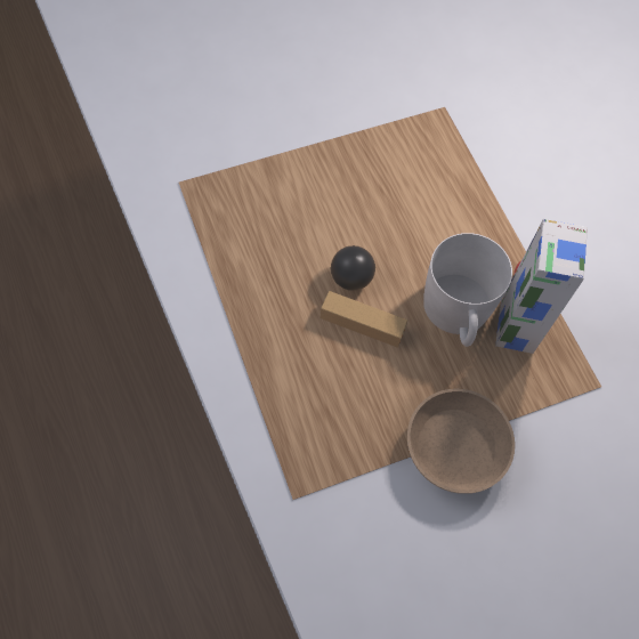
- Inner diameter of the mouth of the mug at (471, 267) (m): 0.094
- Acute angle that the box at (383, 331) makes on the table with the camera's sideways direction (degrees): 22
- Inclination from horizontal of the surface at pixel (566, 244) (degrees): 0
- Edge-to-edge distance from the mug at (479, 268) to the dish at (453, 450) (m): 0.053
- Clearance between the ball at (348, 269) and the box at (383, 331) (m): 0.013
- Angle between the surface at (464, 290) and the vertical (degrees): 90
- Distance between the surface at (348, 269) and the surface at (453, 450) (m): 0.249
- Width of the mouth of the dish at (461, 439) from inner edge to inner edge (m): 0.116
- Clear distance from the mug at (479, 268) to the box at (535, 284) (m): 0.007
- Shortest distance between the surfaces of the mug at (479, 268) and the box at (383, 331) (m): 0.032
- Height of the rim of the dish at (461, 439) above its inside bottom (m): 0.027
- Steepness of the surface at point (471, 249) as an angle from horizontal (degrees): 88
